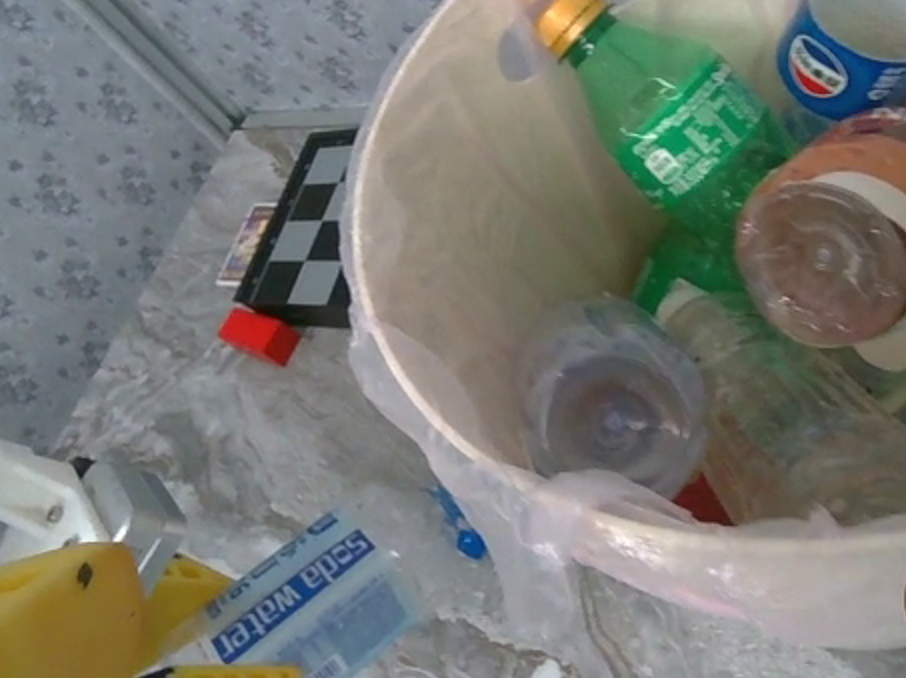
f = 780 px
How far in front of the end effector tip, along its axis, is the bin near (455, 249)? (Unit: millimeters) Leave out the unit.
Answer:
208
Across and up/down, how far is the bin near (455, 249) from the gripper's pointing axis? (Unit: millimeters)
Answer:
24 left; 46 down
